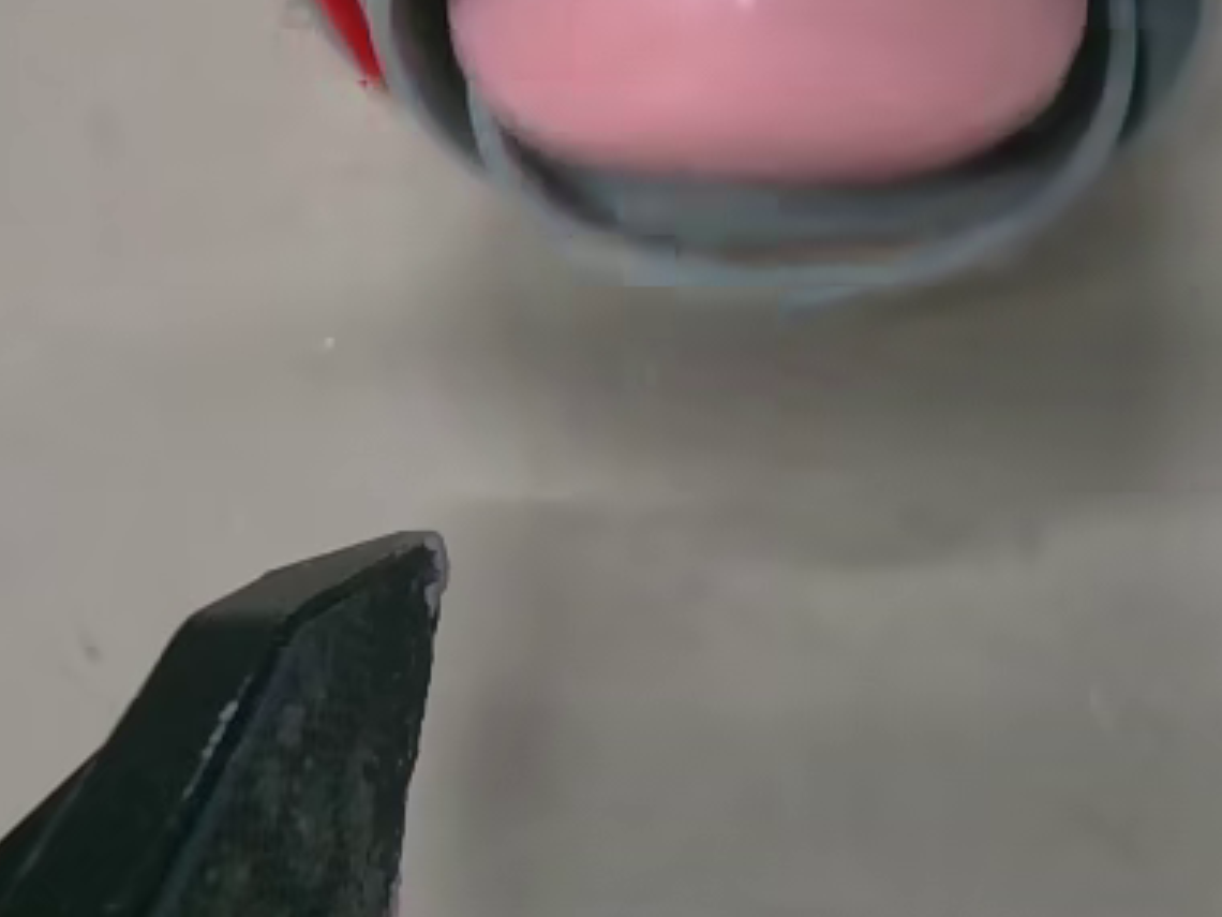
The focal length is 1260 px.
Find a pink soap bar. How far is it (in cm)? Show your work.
Position in the image: (802, 40)
Edges: (458, 51), (1082, 34)
Apparent span = √((1082 - 458)² + (51 - 34)²) = 624 px
True span ≈ 4.1 cm
Distance = focal length × true span / apparent span = 1260 × 4.1 / 624 = 8.3 cm
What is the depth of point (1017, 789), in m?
0.110
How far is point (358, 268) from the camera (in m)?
0.125
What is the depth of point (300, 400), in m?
0.121
